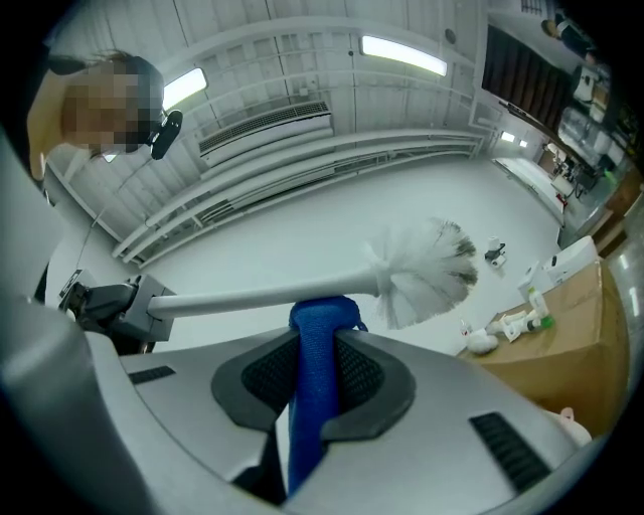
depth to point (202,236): 160 centimetres.
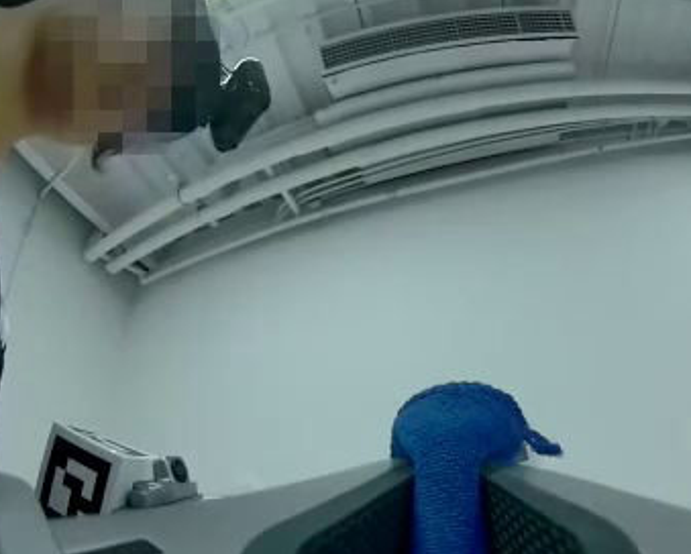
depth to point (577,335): 102 centimetres.
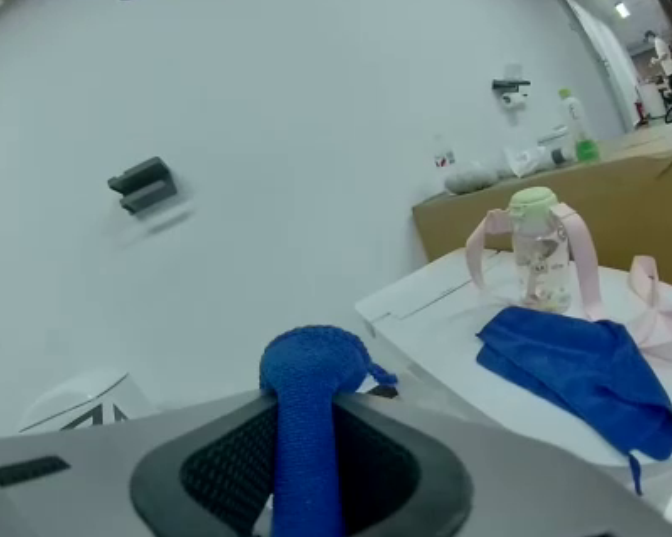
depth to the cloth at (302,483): 7 centimetres.
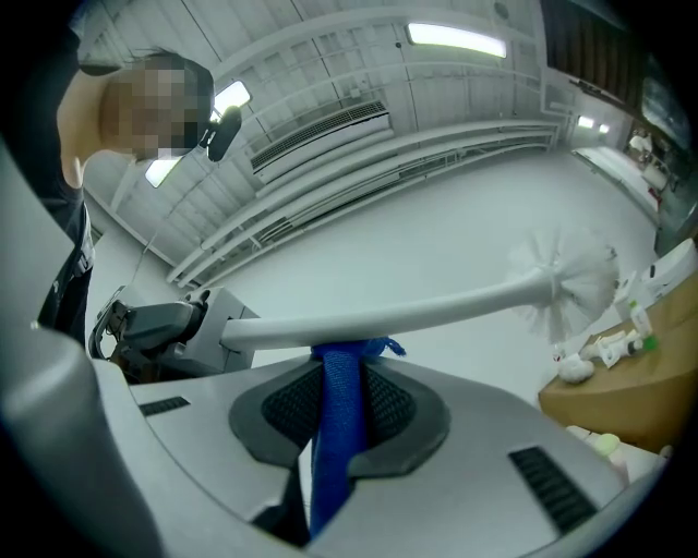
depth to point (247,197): 158 centimetres.
